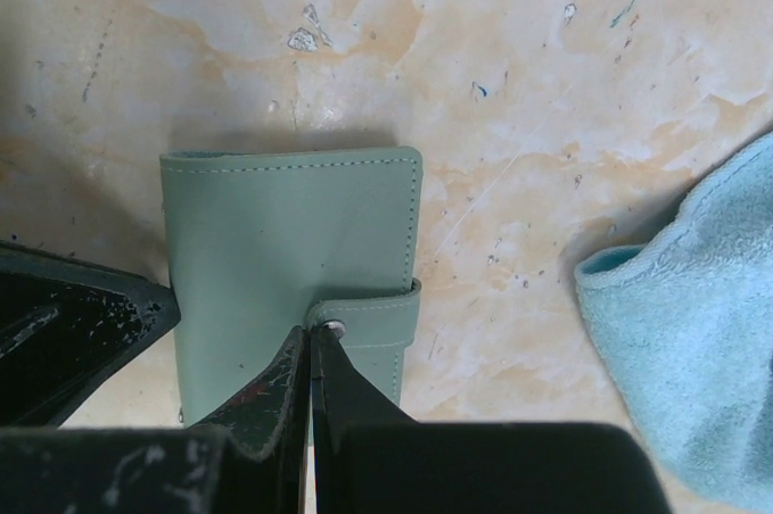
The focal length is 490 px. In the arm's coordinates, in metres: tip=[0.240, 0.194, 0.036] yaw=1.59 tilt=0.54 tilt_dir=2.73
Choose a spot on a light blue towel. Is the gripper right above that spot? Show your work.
Light blue towel: at (693, 298)
Where the gripper would land: (298, 301)
Gap right in the image ~ 0.145 m
Gap up in the image ~ -0.004 m
Image right, in the arm's axes = (cos(yaw), sin(yaw)) = (cos(1.59), sin(1.59)) = (-0.019, 1.000)
Image up, in the arm's axes = (-sin(yaw), cos(yaw)) = (-1.000, -0.019)
Move = gap right * image right + gap up * image up = 0.145 * (-0.019, 1.000) + (-0.004) * (-1.000, -0.019) = (0.001, 0.145) m
Target = tip + move = (0.240, 0.194) + (0.001, 0.145) = (0.241, 0.339) m
Length of the move = sqrt(0.001**2 + 0.145**2) = 0.145 m
Lined up (within 0.02 m)? 0.145 >= 0.02, so no
